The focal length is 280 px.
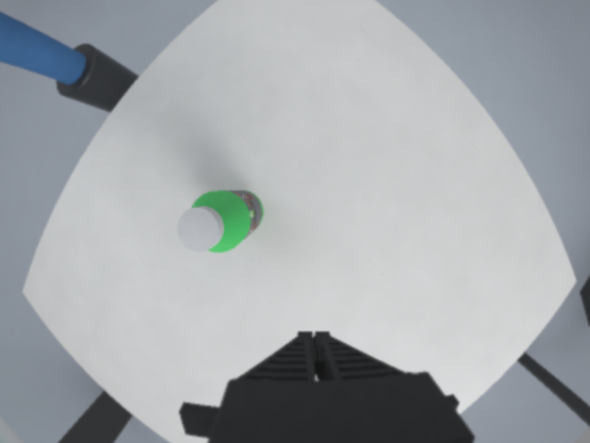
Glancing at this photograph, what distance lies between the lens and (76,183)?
1.065 ft

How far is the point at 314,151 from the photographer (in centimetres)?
31.6

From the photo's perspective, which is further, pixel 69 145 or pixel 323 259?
pixel 69 145

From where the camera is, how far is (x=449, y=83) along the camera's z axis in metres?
0.30

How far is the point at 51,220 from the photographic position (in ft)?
1.09

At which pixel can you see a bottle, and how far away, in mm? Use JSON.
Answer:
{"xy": [209, 227], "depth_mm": 177}

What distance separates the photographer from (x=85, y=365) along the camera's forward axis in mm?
362

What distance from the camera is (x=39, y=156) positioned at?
3.546 ft

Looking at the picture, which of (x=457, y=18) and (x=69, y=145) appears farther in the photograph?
(x=69, y=145)

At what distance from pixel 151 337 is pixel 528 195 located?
23.60 inches

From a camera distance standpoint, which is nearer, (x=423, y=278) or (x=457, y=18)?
(x=423, y=278)

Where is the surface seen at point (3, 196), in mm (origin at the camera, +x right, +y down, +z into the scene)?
(-1917, -183, 1112)

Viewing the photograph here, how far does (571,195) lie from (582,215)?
0.19m

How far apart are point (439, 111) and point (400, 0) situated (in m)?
1.17

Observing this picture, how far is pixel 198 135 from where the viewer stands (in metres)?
0.32

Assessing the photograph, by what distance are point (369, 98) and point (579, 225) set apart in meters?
1.81

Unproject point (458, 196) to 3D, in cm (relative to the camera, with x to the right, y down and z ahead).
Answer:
(21.1, -3.3, 31.8)

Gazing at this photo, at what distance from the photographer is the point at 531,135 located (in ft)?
3.36
